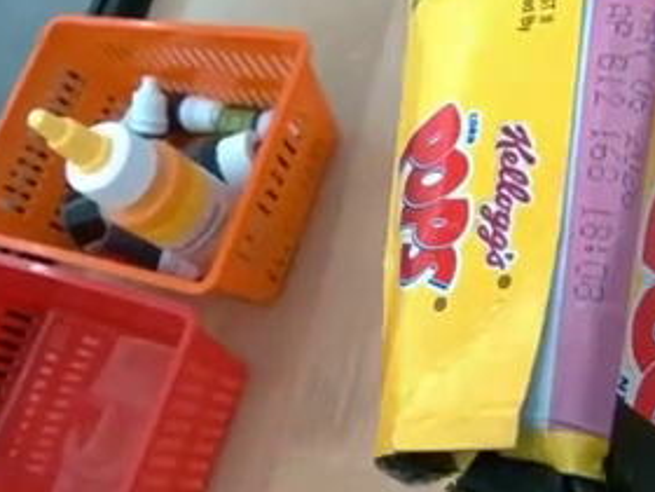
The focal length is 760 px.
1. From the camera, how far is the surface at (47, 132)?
~26.6 cm
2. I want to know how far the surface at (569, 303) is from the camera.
~8.0 cm
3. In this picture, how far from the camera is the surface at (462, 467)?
~8.5 cm
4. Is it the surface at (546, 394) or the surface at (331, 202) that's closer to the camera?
the surface at (546, 394)
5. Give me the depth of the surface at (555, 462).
~7.6 cm
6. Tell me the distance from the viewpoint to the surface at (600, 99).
~8.5 cm
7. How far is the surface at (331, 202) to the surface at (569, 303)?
~27.4 cm
